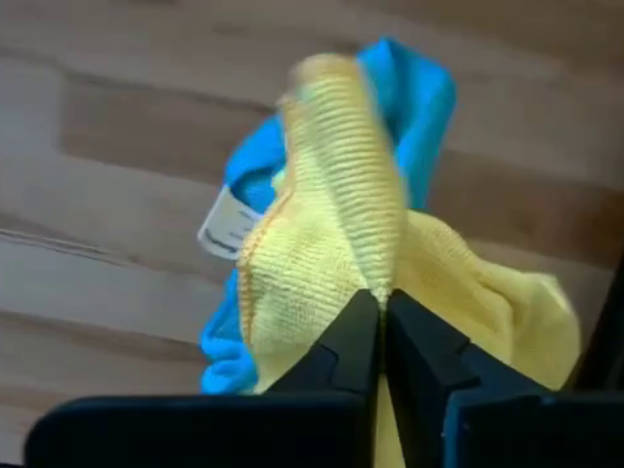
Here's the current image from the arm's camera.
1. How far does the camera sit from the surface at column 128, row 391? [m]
0.246
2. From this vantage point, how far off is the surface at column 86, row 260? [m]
0.229
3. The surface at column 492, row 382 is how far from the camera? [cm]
5.9
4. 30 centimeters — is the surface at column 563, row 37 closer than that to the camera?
Yes
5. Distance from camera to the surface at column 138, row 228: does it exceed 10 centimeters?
Yes
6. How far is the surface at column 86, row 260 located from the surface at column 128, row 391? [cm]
7.8
